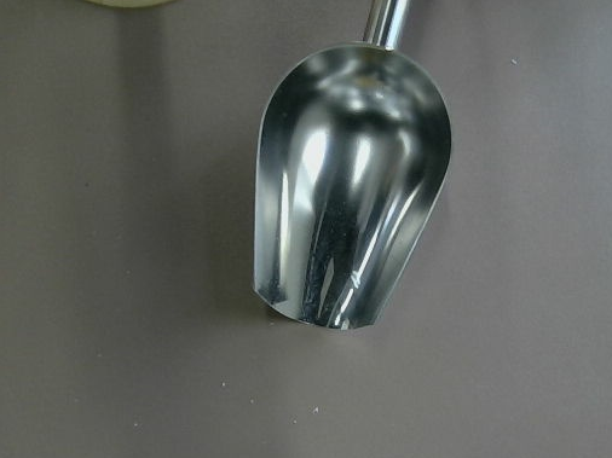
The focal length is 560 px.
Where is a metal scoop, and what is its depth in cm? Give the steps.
Location: (353, 222)
Endpoints: (258, 141), (449, 162)
Size in pixels = √((449 − 258)² + (162 − 141)²) = 192 px
Actual size ≈ 9.6 cm
Depth = focal length × actual size / size in pixels = 560 × 9.6 / 192 = 28.0 cm
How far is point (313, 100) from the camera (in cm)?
28.2
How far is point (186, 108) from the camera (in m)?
0.321
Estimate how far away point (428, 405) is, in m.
0.314
